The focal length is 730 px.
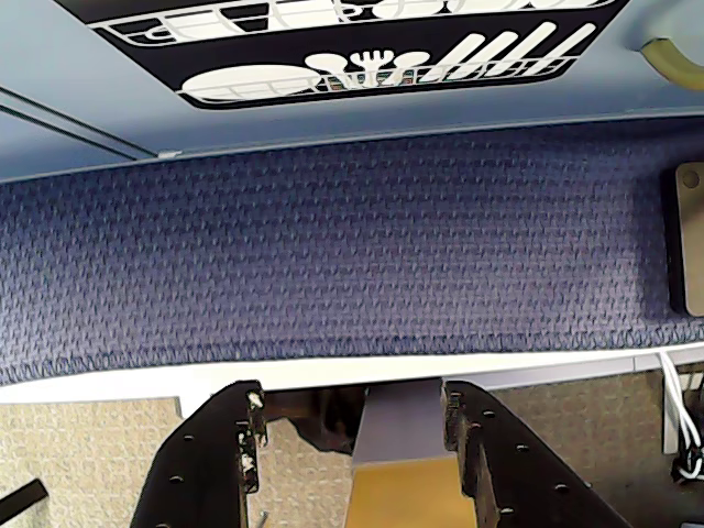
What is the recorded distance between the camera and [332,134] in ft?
0.982

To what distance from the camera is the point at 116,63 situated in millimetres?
202

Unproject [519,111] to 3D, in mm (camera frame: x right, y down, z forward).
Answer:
(58, -60, 289)

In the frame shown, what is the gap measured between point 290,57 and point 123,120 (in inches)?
3.15

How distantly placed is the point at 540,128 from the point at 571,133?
13 millimetres

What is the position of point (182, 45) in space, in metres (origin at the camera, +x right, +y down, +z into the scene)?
(-0.054, -0.059, 0.194)

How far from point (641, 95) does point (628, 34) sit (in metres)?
0.071

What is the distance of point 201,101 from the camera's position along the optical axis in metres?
0.243

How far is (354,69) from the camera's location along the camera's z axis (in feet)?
0.744

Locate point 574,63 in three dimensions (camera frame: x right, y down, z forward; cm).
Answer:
(6.6, -6.6, 23.5)

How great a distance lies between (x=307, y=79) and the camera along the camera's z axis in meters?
0.232

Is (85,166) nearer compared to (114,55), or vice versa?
(114,55)

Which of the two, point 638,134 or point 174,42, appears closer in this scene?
point 174,42

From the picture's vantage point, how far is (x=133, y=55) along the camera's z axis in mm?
197

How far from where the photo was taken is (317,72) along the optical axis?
225 mm

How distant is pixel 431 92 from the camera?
25.6cm

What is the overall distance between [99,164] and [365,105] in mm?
122

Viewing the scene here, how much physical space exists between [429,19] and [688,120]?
0.542 ft

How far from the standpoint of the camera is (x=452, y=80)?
9.62 inches

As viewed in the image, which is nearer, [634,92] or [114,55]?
[114,55]

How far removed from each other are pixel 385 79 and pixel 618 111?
113 mm
